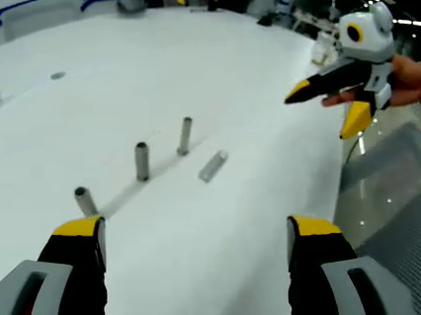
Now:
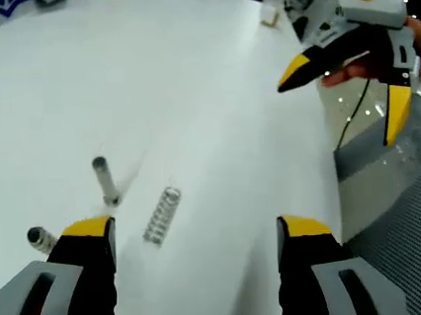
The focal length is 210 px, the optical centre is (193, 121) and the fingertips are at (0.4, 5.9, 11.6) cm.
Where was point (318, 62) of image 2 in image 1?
[317, 86]
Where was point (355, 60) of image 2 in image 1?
[350, 89]
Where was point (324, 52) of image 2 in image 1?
[322, 79]
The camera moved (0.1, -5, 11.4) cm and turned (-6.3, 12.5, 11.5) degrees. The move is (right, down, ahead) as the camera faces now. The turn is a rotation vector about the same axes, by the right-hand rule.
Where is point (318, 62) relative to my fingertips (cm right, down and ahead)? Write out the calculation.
Same point in image 1: (317, 86)
Lens distortion: too large to triangulate
Depth ≈ 18.1 cm
Right of the camera ≈ 12.8 cm
Down from the camera ≈ -6.0 cm
From the fingertips = (right, down, depth) - fingertips = (12.8, -6.0, 18.1) - (0.4, 5.9, 11.6) = (12.4, -11.9, 6.5) cm
Between the fingers? no
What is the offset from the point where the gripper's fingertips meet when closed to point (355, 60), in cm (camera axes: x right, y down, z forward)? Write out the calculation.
Same point in image 1: (350, 89)
Lens distortion: too large to triangulate
Depth ≈ 17.6 cm
Right of the camera ≈ 18.1 cm
Down from the camera ≈ -6.8 cm
From the fingertips = (right, down, depth) - fingertips = (18.1, -6.8, 17.6) - (0.4, 5.9, 11.6) = (17.7, -12.7, 6.0) cm
Between the fingers? no
